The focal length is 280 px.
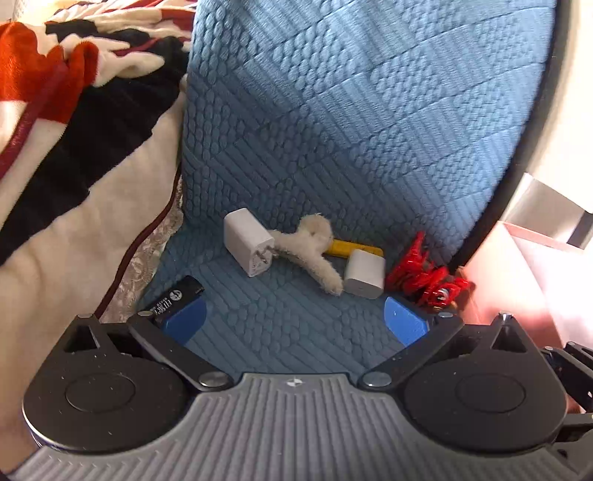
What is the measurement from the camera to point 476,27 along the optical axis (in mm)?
154

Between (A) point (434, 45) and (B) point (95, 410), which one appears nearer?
(B) point (95, 410)

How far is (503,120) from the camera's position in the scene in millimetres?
201

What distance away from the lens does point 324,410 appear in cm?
5.1

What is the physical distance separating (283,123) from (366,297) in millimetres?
200

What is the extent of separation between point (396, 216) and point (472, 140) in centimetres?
12.3

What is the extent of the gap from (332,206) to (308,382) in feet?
0.81

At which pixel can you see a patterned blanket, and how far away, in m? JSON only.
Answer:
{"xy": [74, 130], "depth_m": 0.137}

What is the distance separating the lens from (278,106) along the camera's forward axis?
0.23 m

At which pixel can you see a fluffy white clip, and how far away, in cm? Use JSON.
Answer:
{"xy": [311, 248], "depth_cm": 28.3}

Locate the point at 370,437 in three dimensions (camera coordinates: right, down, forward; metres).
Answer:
(0.015, 0.040, 0.042)

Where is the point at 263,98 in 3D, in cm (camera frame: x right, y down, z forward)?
(-2.8, -11.6, 22.2)

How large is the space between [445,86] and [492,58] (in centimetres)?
6.2

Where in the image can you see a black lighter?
[174, 296]

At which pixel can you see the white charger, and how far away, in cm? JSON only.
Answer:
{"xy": [247, 242], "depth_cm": 27.2}

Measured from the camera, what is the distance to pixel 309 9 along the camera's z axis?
17.0 centimetres

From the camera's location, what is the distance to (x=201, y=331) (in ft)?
0.76

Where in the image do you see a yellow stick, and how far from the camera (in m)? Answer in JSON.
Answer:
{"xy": [349, 246], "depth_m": 0.321}

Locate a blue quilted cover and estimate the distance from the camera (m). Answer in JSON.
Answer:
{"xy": [334, 148], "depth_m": 0.255}

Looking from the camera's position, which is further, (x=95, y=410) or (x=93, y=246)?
(x=93, y=246)

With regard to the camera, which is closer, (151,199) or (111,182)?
(111,182)

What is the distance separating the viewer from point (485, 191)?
0.832 ft

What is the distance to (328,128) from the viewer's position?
242mm
